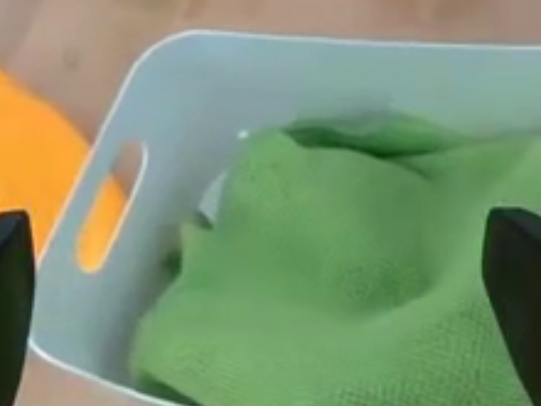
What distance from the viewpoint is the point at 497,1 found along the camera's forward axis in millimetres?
392

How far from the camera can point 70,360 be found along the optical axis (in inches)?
11.24

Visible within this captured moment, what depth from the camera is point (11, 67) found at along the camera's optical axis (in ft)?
1.482

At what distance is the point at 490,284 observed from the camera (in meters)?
0.110

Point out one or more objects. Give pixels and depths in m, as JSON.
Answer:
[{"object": "bin", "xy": [421, 60], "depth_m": 0.276}]

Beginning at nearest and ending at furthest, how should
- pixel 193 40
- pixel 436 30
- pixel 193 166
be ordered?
pixel 193 40 < pixel 193 166 < pixel 436 30

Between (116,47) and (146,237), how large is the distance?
0.513ft

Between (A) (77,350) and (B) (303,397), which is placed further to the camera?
(A) (77,350)

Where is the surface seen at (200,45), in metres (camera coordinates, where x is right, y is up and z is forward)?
(-0.028, 0.061, 0.305)

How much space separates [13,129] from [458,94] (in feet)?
0.676

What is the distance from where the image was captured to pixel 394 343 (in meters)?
0.222

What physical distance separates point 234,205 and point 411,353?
8.4 centimetres

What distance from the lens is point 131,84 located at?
0.305 meters

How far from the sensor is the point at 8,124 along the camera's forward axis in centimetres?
36.9

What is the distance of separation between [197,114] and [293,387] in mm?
140

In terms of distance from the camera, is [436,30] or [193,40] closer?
[193,40]

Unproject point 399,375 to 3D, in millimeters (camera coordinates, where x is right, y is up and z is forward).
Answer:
(32, -44, 216)

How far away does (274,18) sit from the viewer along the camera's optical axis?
0.423m
